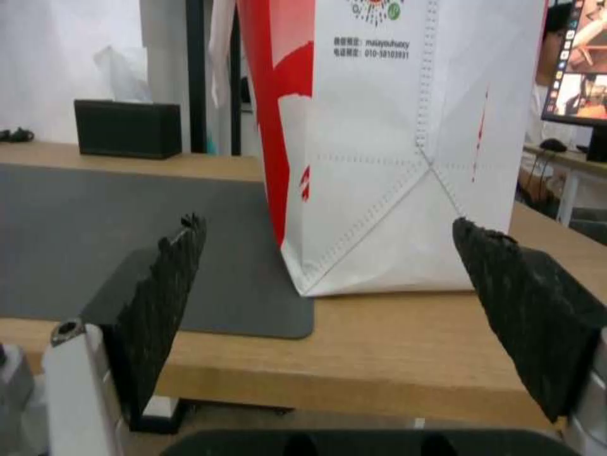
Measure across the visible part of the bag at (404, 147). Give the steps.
Real size ≈ 21.3 cm
Opposite edges: (263, 147), (521, 147)
Size in the image = 521 - 263 = 258 px
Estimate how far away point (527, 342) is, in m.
0.09
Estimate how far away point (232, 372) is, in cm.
19.2
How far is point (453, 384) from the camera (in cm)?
18.6
